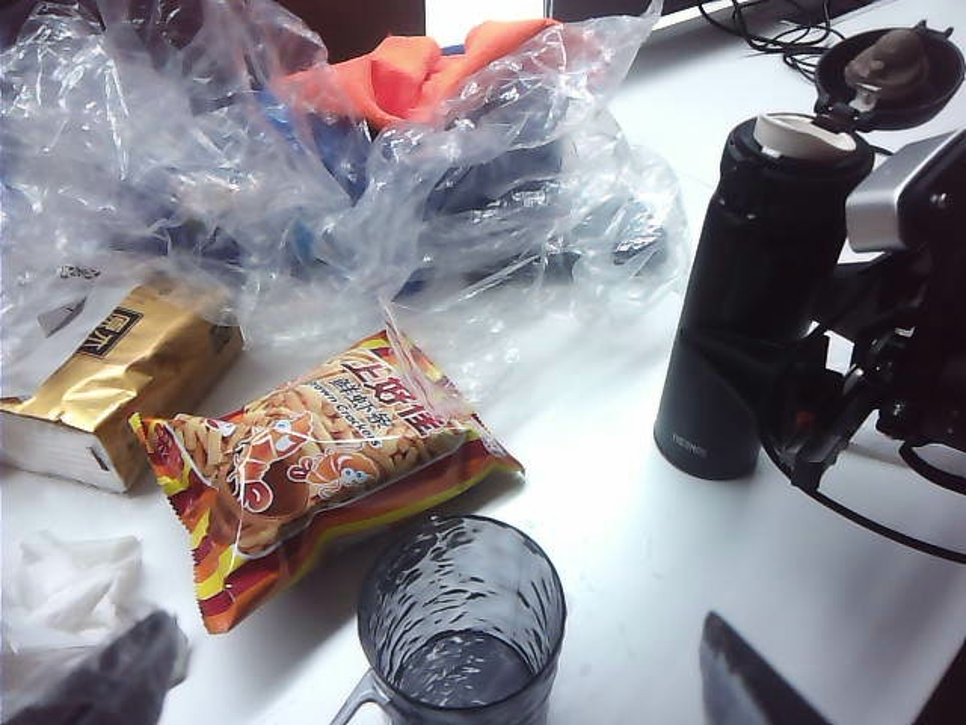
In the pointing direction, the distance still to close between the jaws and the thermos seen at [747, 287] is 234 millimetres.
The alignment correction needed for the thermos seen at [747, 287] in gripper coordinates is 124 millimetres right and 45 millimetres down.
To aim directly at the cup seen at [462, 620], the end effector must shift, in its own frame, down.
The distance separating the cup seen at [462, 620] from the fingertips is 238 millimetres.
